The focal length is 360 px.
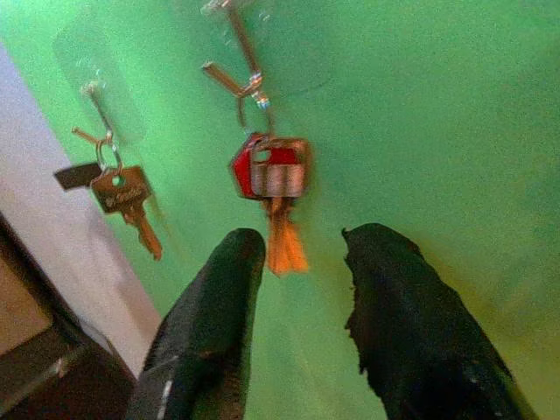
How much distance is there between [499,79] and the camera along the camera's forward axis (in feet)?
0.215

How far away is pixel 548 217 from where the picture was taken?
0.071 meters

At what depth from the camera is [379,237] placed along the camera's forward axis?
0.093 metres

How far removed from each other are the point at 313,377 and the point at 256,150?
11.8cm

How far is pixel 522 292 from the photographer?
3.20 inches

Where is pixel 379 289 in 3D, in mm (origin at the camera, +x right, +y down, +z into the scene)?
(23, 19, 82)

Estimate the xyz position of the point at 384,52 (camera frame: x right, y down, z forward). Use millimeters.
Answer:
(22, -33, 76)

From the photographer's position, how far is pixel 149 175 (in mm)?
175

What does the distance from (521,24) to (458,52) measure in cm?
1.0

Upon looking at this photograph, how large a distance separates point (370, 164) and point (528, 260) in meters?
0.041

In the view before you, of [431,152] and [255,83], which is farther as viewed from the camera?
[255,83]

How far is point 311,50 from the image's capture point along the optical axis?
0.087 m

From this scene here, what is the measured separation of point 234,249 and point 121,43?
9.8 cm

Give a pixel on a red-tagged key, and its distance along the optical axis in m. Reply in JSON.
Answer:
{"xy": [269, 171], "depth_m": 0.108}

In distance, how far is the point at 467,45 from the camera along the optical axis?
0.066 meters

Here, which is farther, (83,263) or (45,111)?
(83,263)

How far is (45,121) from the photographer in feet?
0.755

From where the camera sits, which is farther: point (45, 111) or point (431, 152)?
point (45, 111)
